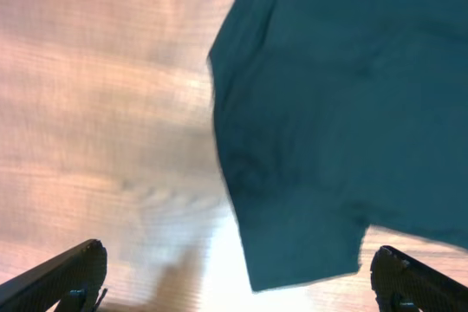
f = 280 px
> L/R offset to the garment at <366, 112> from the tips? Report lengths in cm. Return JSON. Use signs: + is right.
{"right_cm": 16.4}
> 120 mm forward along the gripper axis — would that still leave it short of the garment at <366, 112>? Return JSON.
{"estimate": true}
